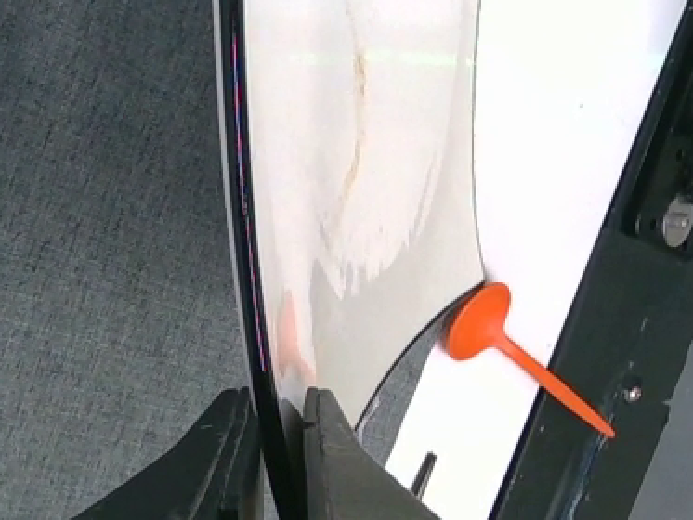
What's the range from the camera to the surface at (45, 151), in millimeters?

It's about 217 mm away.

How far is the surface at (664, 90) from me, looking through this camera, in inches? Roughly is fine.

About 16 in.

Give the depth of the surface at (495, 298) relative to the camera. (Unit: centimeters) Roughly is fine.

Its depth is about 34 cm.

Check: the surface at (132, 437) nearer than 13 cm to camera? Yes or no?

No

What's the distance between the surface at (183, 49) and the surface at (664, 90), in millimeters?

The distance is about 275 mm.

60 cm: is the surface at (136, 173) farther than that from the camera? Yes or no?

No

